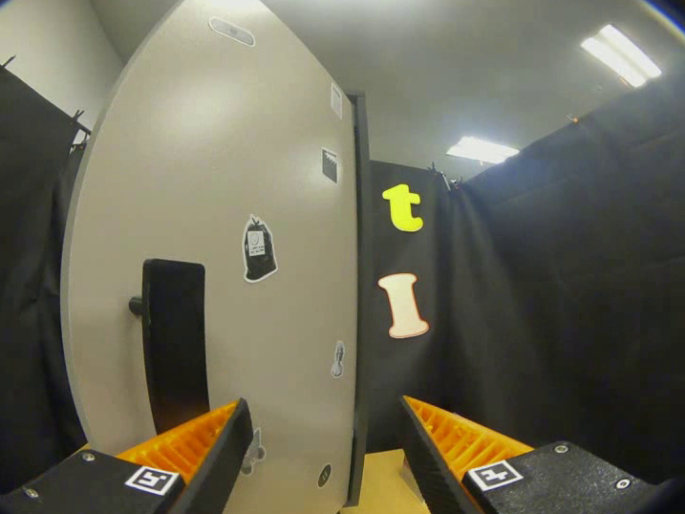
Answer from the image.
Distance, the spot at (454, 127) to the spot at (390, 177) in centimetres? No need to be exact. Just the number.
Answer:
170
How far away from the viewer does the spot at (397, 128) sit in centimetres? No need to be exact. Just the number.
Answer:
273
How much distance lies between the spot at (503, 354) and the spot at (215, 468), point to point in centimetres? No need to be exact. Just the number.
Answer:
117
